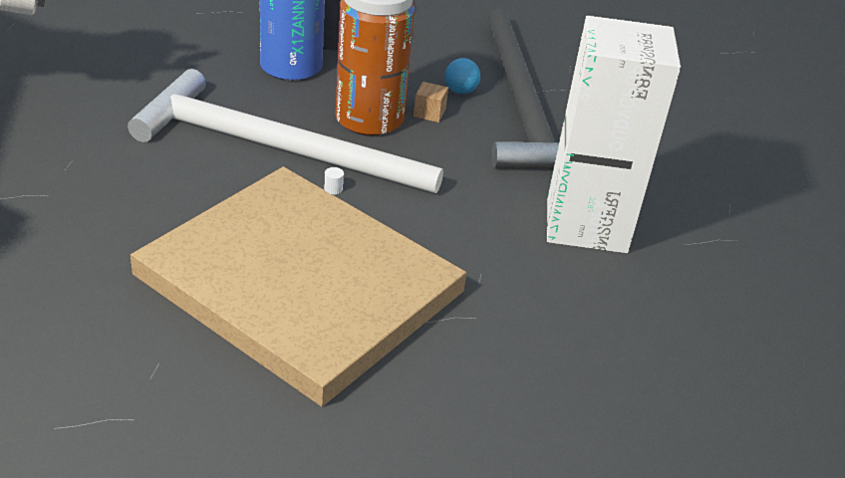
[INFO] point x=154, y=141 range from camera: 1034 mm
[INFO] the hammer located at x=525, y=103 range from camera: 1114 mm
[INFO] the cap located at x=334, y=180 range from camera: 983 mm
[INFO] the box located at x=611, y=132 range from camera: 884 mm
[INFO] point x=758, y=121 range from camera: 1174 mm
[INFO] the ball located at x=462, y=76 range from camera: 1133 mm
